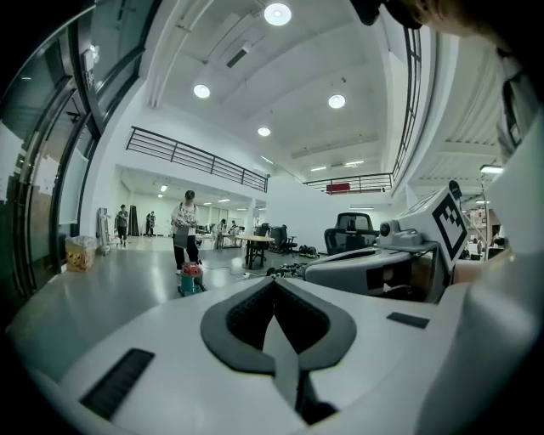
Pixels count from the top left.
Question: By what amount is the point at (269,197) deeper than the balcony railing at (191,155) (metres)?
Answer: The point at (269,197) sits 2.58 m further back.

Question: From where the camera stands, is the point at (213,163) or the point at (228,261) closer?
Answer: The point at (228,261) is the nearer one.

Question: Estimate the camera's range to the point at (253,158). In metres, please.
Answer: It's about 6.78 m away.

Question: Tell me the distance from the camera to the point at (253,223). In metres, please.
Answer: I'd estimate 6.16 m.

Question: The point at (269,197) is how far from the point at (289,228) (metres)?
Answer: They're about 2.06 m apart.

Question: How far is the point at (235,124) from where the picture was taken (metres)?
Answer: About 5.37 m from the camera.

